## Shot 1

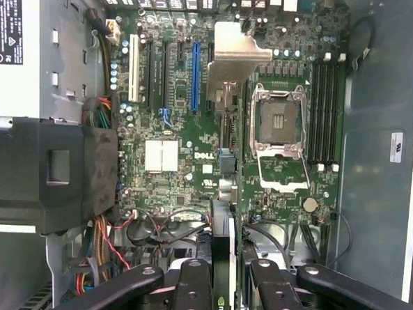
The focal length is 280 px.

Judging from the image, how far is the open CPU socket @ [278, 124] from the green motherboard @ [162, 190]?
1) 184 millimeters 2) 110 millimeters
1
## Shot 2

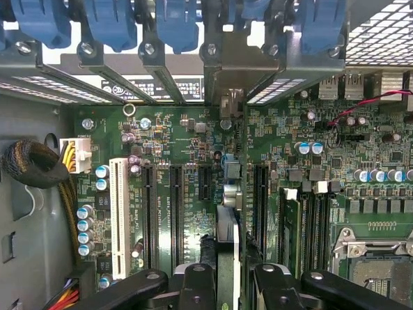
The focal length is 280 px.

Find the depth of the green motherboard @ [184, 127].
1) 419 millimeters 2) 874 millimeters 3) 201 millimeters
3
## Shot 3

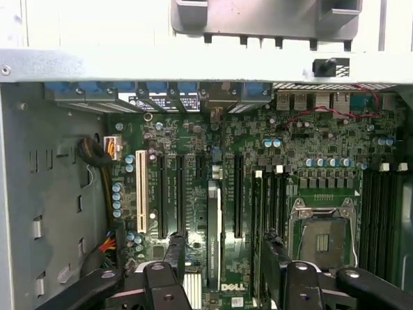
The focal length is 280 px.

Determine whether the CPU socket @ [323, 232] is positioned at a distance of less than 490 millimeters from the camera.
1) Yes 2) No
1
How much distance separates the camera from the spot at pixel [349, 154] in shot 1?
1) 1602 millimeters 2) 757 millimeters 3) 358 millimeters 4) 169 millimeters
3
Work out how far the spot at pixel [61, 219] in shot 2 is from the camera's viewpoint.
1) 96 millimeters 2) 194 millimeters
2
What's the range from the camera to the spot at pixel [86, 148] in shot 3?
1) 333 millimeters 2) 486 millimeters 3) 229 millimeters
3
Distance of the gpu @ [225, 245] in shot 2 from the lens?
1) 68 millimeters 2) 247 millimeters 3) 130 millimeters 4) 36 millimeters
3
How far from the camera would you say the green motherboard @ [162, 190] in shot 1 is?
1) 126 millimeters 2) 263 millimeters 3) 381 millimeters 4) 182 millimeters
3
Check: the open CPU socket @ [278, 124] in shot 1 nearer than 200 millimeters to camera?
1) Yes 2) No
2
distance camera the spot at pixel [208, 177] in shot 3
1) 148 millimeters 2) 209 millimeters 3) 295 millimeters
3
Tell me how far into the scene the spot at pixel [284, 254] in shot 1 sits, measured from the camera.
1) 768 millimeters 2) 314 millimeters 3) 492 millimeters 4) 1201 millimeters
2
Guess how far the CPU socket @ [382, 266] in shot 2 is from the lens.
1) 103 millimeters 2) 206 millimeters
2
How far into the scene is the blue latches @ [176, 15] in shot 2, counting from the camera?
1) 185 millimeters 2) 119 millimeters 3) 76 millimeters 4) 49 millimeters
3
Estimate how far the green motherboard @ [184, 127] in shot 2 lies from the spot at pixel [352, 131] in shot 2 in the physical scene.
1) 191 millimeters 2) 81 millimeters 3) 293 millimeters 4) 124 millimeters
4
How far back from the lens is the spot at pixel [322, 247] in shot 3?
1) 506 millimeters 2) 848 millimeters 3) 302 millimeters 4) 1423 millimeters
3
